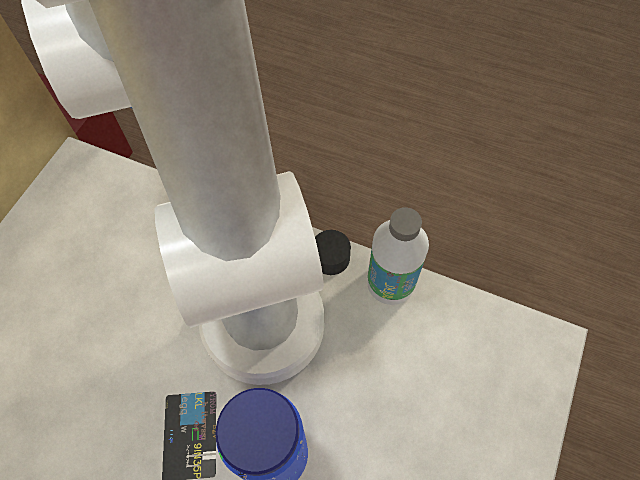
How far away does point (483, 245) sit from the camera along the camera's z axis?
1420mm

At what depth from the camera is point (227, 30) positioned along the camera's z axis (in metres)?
0.30

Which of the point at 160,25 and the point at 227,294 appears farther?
the point at 227,294

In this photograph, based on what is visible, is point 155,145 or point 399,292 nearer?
point 155,145

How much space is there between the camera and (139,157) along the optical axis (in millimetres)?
1560

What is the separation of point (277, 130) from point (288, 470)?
123.9 cm

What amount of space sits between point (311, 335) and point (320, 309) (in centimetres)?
3.1

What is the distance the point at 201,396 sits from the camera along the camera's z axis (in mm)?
608

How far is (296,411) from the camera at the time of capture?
473mm

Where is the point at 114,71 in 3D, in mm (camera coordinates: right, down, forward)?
(-141, -116, 390)

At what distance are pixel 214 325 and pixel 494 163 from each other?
1.14 metres

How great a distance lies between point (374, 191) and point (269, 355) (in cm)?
95.9

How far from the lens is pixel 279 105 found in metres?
1.64

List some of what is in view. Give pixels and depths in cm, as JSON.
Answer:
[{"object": "card", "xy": [189, 436], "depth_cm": 58.9}, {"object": "jar", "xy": [262, 436], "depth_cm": 44.6}]

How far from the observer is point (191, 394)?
2.000ft

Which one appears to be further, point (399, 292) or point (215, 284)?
point (399, 292)

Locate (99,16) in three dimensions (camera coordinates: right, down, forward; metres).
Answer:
(-0.111, -0.113, 0.286)

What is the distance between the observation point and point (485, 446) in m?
0.58
